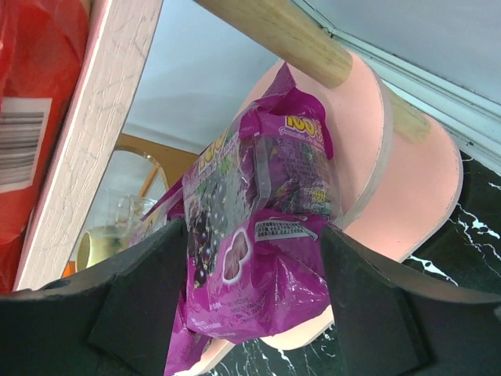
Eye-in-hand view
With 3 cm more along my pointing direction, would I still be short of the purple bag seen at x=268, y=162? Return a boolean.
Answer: true
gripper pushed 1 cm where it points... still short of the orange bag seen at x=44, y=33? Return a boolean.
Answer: true
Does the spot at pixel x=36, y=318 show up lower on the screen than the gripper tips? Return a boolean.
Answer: True.
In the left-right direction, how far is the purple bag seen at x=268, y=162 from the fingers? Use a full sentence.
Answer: The horizontal offset in the image from the tool tip to the purple bag seen at x=268, y=162 is 1.1 cm right.
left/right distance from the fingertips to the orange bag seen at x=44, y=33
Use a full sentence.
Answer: The side-to-side move that centers the gripper on the orange bag seen at x=44, y=33 is 6.9 cm left.
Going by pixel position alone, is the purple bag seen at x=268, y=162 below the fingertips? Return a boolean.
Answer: False.
